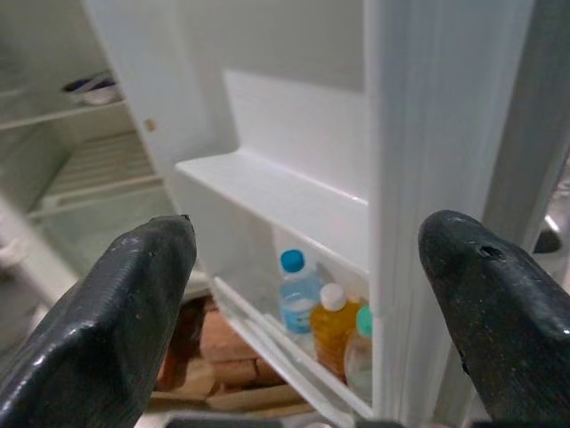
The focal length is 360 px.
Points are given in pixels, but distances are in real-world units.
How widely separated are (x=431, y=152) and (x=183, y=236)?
14.5cm

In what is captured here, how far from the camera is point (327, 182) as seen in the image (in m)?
0.373

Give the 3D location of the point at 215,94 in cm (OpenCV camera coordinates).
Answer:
(-9.0, -15.0, 45.4)

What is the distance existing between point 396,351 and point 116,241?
10.63 inches

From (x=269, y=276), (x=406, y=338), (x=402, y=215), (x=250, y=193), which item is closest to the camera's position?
(x=402, y=215)

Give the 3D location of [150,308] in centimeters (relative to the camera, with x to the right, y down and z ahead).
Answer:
(-2.7, 1.9, 7.0)

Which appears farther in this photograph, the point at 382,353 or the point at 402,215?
the point at 382,353

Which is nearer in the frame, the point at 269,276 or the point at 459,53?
the point at 459,53

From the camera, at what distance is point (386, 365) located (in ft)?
0.979

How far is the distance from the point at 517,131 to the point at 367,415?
360 millimetres

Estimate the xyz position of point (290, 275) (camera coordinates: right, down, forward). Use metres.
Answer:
(0.004, 0.079, 0.463)

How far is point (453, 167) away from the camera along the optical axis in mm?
200

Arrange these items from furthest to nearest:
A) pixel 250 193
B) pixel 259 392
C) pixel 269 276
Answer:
1. pixel 259 392
2. pixel 269 276
3. pixel 250 193

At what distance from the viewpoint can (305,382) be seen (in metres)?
0.541

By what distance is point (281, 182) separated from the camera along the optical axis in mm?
400

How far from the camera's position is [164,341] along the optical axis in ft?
0.266

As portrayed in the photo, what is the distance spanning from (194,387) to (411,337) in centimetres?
76.7

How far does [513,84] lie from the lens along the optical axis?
0.616ft

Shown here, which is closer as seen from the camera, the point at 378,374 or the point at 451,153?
the point at 451,153

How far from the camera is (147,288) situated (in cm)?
6.9

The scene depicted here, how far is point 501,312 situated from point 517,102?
17.1 centimetres

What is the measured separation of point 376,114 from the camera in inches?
6.62

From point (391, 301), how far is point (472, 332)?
177 millimetres
